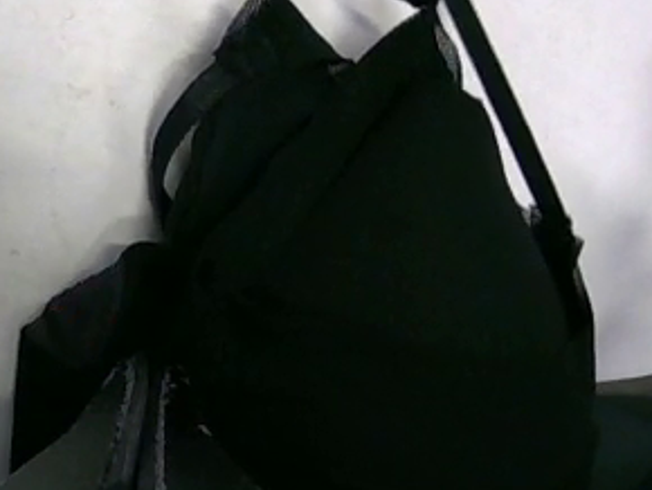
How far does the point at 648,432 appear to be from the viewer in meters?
0.24

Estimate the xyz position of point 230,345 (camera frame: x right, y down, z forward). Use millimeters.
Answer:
(-17, 18, 153)

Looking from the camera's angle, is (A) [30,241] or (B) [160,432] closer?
(B) [160,432]

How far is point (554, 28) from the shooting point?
252 millimetres

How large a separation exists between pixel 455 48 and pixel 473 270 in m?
0.06

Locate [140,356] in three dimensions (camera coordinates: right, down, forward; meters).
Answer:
(-0.031, 0.018, 0.142)

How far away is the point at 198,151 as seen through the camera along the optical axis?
0.15 m

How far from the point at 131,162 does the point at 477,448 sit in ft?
0.30

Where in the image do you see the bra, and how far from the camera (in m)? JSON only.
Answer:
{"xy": [369, 293], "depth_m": 0.169}

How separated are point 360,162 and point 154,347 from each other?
53 mm

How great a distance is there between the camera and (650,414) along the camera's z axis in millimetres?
238

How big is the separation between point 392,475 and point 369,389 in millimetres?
18

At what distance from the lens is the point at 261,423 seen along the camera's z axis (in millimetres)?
156

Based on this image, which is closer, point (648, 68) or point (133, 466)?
point (133, 466)

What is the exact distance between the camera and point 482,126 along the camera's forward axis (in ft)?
0.61

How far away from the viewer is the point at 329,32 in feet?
0.58

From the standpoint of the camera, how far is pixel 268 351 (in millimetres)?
158
